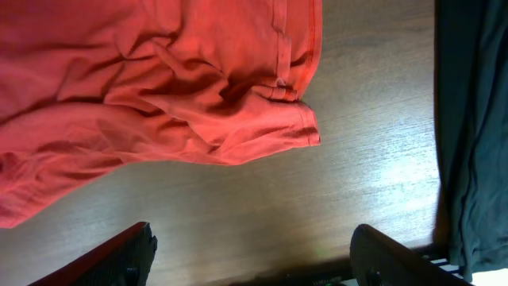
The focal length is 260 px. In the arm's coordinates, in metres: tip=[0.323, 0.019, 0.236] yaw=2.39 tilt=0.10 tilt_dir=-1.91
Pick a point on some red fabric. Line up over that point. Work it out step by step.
Red fabric: pixel (144, 79)
Where the gripper would land: (260, 111)
Error right in the image ≈ -0.138 m
Error up in the image ≈ 0.033 m
Image right, in the arm's axes = (cos(yaw), sin(yaw)) = (cos(2.39), sin(2.39)) = (-0.731, 0.683)
Image up, in the arm's axes = (-sin(yaw), cos(yaw)) = (-0.683, -0.731)
Move = error right × image right + error up × image up = -0.138 × (-0.731, 0.683) + 0.033 × (-0.683, -0.731) = (0.078, -0.118) m
Goal = tip + move = (0.323, 0.019) + (0.078, -0.118) = (0.401, -0.099) m
Length of the move = √(0.078² + (-0.118)²) = 0.141 m
Lined up already (within 0.02 m)? 0.141 ≥ 0.02, so no
